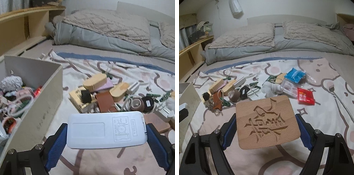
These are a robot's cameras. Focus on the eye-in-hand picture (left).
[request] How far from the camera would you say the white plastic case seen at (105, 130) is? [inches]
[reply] 3.8 in
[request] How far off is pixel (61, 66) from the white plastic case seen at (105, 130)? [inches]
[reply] 7.9 in
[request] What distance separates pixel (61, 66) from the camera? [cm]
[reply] 25.7 cm
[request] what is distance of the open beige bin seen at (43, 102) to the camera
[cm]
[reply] 20.0 cm
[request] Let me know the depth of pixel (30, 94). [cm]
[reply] 25.8 cm
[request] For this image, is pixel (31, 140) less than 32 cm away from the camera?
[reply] Yes
